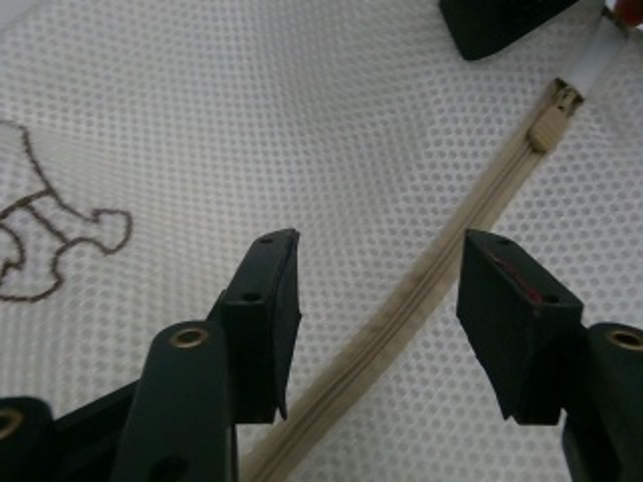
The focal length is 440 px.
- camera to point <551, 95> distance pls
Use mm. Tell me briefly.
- The camera sees point <551, 95> at a depth of 153mm.
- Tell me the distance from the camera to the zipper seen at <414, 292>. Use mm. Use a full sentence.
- Relative to the camera, the zipper seen at <414, 292> sits at a depth of 151mm.
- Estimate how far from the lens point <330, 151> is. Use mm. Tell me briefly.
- In this image, the depth of point <330, 151> is roughly 180mm.
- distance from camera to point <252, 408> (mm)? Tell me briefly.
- The depth of point <252, 408> is 78mm.
